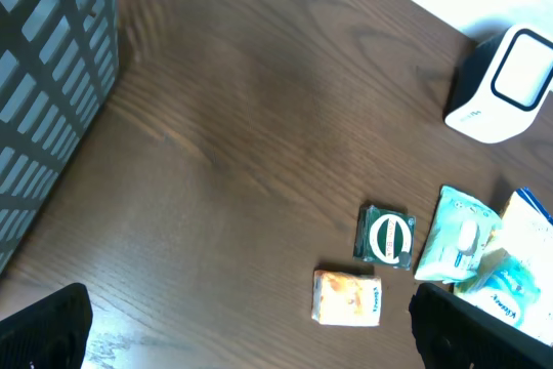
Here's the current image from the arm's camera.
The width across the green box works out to 0.065 metres.
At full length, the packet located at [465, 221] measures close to 0.112 metres.
